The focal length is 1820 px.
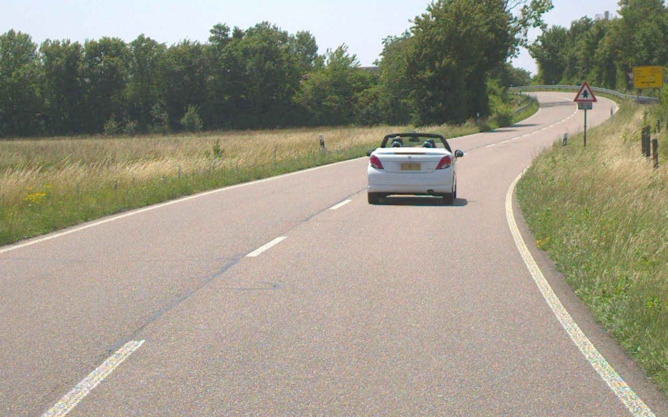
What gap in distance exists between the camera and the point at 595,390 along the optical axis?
429 inches

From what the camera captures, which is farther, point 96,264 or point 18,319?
point 96,264

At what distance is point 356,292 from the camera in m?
16.9

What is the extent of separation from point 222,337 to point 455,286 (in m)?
4.63

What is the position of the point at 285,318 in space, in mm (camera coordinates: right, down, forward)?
(-393, 876, 14652)

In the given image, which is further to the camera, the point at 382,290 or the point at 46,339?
the point at 382,290

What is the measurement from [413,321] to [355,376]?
309 cm

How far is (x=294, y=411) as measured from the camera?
1001cm

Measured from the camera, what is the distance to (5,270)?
1925cm

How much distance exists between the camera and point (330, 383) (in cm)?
1107

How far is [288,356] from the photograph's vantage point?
12.3 m

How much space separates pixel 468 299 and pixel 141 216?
14026mm

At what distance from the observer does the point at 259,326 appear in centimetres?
1403

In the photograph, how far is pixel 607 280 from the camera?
16470 mm

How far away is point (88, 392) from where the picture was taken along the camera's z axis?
417 inches

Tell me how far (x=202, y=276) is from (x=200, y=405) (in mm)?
8361

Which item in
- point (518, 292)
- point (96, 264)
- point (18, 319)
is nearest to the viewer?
point (18, 319)

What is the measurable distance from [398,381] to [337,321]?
3370 millimetres

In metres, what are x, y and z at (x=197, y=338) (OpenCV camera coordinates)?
(-1.00, 0.94, 13.26)

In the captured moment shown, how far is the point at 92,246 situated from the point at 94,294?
6559mm

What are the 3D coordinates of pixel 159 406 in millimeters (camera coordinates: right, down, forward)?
(-970, 1094, 10148)

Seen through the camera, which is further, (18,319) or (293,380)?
(18,319)

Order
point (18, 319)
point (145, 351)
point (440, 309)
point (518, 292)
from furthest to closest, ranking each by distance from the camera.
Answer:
point (518, 292), point (440, 309), point (18, 319), point (145, 351)
